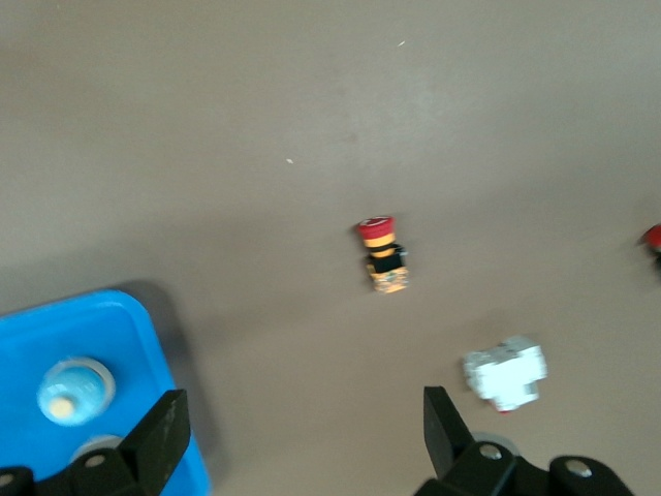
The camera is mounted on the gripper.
Question: Depth reading at pixel (612, 211)? I need it in inches. Answer in a sentence.
Answer: The distance between the camera and pixel (612, 211) comes out to 18.8 inches.

Question: Kindly provide the distance between pixel (347, 122) and pixel (475, 51). I need it in inches. Answer in a sentence.
Answer: Pixel (475, 51) lies at a distance from pixel (347, 122) of about 6.2 inches.

Question: Tell me how far it is between pixel (612, 211) and pixel (142, 248). I need it in inches. Tell me briefly.
Answer: Straight-line distance, pixel (612, 211) to pixel (142, 248): 21.2 inches.

Question: Report the depth value at pixel (475, 51). I need it in inches. Answer in a sentence.
Answer: The depth of pixel (475, 51) is 16.5 inches.

